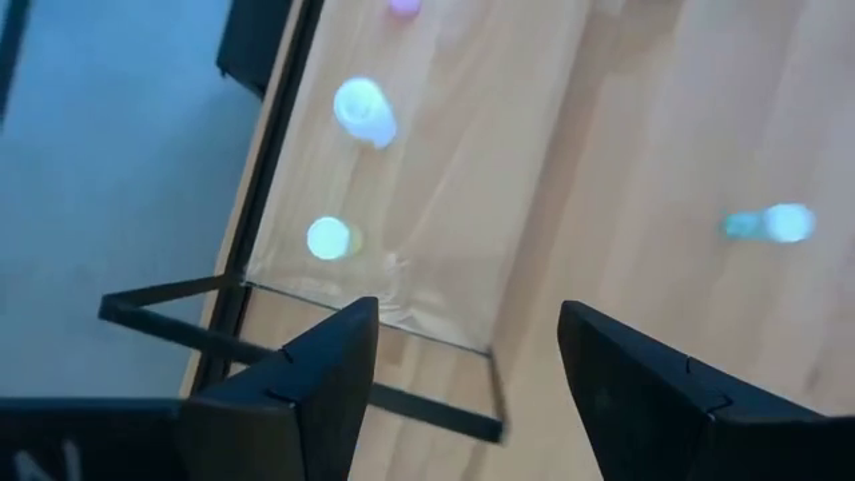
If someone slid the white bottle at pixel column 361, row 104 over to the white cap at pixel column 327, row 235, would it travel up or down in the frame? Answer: down
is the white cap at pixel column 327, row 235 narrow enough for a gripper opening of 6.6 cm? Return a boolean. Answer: true
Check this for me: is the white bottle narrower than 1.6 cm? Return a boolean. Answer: false
